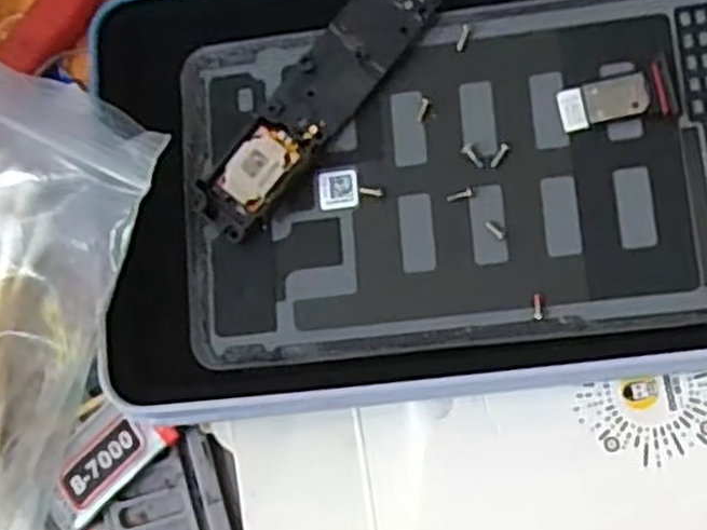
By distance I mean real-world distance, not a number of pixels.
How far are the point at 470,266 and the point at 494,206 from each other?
1.4cm

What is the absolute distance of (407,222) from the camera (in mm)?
176

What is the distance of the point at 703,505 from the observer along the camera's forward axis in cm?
15.9

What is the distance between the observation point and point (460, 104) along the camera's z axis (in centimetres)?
18.1

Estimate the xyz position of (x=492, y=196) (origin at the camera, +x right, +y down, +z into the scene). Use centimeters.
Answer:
(3.0, -1.4, 17.4)

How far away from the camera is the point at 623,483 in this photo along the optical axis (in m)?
0.162

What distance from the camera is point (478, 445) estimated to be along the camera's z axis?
17.0 cm

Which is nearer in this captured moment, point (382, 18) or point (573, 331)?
point (573, 331)

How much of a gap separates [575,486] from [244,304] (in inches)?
3.18

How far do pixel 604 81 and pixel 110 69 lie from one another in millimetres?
109

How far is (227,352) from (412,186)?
0.054m

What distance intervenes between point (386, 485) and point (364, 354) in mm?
30

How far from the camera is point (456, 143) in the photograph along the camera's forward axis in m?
0.179

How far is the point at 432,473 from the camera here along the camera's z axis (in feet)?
0.561

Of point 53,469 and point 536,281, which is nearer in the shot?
point 536,281

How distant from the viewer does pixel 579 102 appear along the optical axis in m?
0.175

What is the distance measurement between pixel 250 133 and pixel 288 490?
78 millimetres

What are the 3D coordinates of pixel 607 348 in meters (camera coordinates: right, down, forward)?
(0.051, 0.017, 0.161)

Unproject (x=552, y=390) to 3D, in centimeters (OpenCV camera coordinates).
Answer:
(4.2, 2.7, 17.0)

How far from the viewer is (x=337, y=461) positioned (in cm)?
17.6
